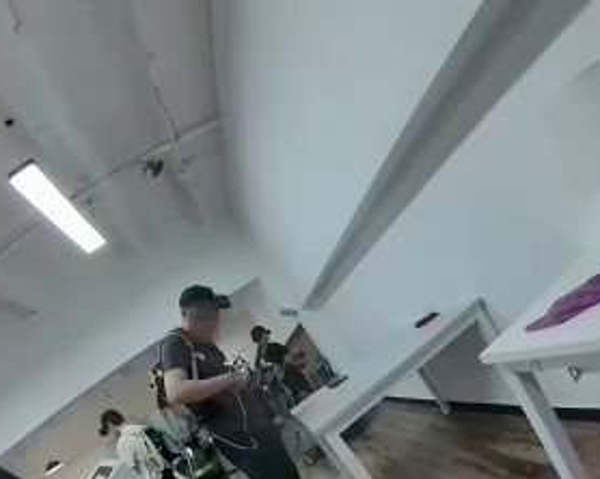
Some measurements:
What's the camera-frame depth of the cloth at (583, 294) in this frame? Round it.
0.5 m
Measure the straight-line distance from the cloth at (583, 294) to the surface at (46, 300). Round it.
4.8 m
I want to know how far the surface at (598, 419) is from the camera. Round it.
0.9 m
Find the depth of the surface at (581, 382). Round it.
1.0 m
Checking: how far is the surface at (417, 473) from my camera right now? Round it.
1.5 m
